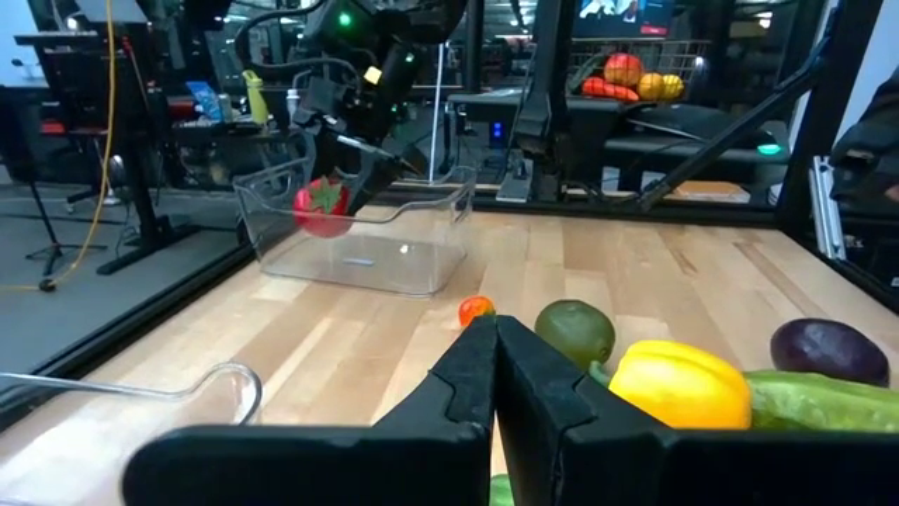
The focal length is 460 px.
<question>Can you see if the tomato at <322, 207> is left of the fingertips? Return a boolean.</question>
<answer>True</answer>
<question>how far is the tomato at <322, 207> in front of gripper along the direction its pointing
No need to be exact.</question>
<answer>About 39 centimetres</answer>
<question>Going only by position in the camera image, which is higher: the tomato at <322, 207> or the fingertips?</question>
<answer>The tomato at <322, 207></answer>
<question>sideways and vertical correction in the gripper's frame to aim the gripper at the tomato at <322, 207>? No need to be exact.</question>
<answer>Left 16 centimetres, down 6 centimetres</answer>
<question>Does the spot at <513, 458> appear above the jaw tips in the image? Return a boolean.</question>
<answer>False</answer>
